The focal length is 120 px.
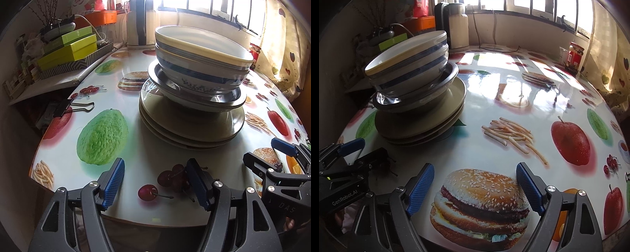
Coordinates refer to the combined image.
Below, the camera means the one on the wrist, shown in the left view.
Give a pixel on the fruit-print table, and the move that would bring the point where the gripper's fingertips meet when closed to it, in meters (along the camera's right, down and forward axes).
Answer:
(64,155), offset (-0.122, -0.001, -0.005)

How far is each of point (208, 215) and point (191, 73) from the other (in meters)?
0.13

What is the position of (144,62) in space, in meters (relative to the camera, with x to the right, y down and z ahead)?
(-0.026, -0.185, 0.288)

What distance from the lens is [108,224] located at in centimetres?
8.5

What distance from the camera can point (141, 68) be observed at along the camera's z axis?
0.26 meters

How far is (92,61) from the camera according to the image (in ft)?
1.06

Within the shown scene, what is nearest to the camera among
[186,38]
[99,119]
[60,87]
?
[186,38]

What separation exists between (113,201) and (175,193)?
61 mm

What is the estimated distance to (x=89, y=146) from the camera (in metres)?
0.14

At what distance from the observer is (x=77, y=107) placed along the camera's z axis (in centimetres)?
18.2

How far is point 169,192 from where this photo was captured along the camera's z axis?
10.6 cm

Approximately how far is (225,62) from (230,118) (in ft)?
0.26

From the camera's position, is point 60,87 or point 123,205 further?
point 60,87

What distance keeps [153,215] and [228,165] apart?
0.10m

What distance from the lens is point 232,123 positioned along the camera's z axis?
0.12 m

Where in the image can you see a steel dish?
(223, 99)

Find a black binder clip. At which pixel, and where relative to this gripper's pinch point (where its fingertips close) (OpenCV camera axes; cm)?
[74, 106], offset (-15.1, -7.9, 5.4)

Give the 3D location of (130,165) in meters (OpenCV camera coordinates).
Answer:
(-0.027, 0.038, 0.124)

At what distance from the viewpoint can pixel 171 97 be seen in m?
0.11

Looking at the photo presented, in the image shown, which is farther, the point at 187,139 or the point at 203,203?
the point at 187,139
